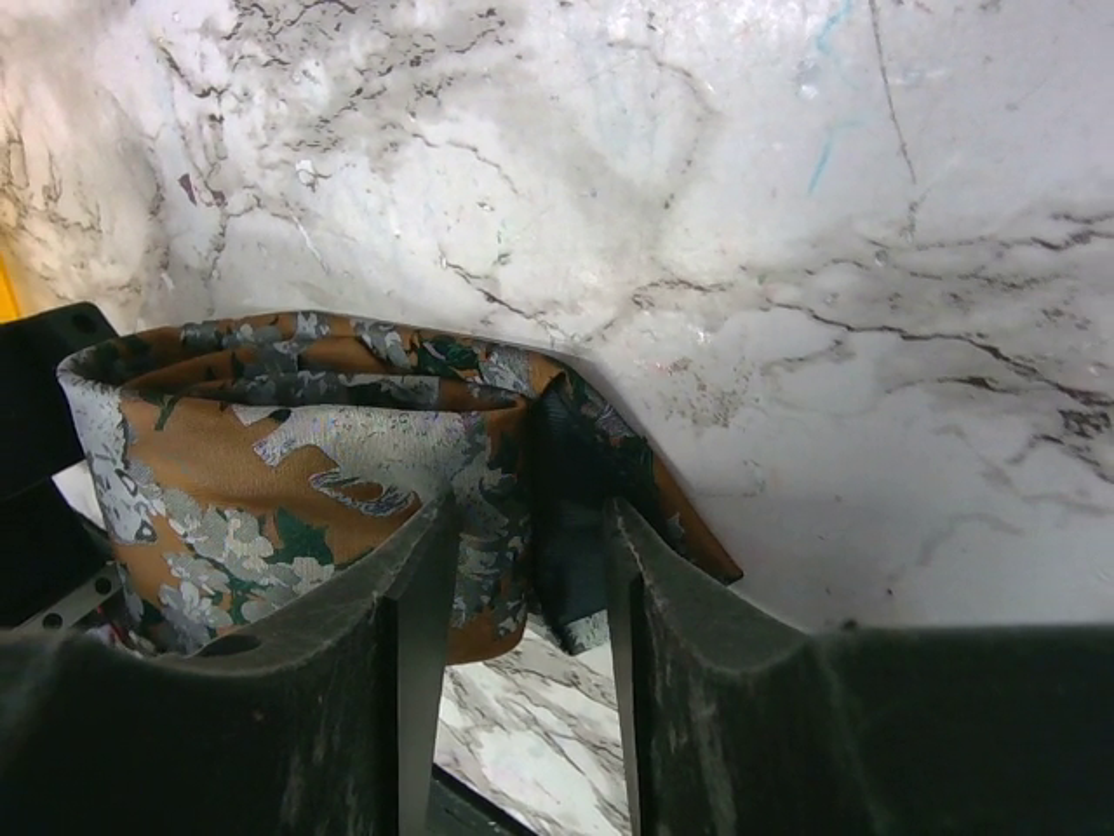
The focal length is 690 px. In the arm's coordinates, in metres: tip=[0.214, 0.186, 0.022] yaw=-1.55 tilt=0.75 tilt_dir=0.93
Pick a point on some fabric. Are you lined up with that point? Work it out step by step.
Fabric: pixel (261, 448)
Spot straight below the gripper: (535, 512)
Offset right in the picture ≈ -0.044 m
Offset up in the picture ≈ 0.018 m
Picture right, in the arm's axes = (cos(yaw), sin(yaw)) = (cos(-1.55), sin(-1.55)) = (0.021, -1.000)
Picture up, in the arm's axes = (-sin(yaw), cos(yaw)) = (1.000, 0.021)
Move = offset right * picture right + offset up * picture up = -0.044 * (0.021, -1.000) + 0.018 * (1.000, 0.021) = (0.017, 0.044) m
New position = tip + move = (0.214, 0.186) + (0.017, 0.044) = (0.231, 0.230) m
Length of the move = sqrt(0.017^2 + 0.044^2) = 0.047 m
Lined up (within 0.02 m)? 0.047 >= 0.02, so no
